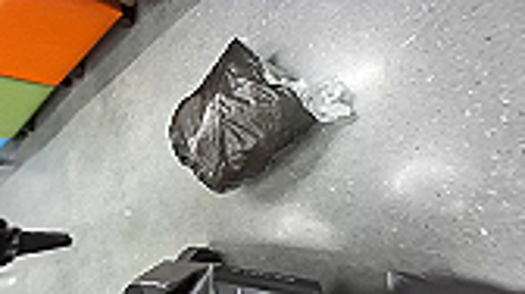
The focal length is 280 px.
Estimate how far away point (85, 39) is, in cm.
113.6
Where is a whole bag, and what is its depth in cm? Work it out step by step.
Location: (235, 126)
Endpoints: (195, 170), (280, 75)
Span in the image = sqrt((280 - 195)^2 + (170 - 75)^2) = 127 px
Real span: about 27.7 cm
Distance = focal length * real span / span in the image = 280 * 27.7 / 127 = 61.1 cm
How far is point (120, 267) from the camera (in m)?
1.107
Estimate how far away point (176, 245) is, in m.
0.942
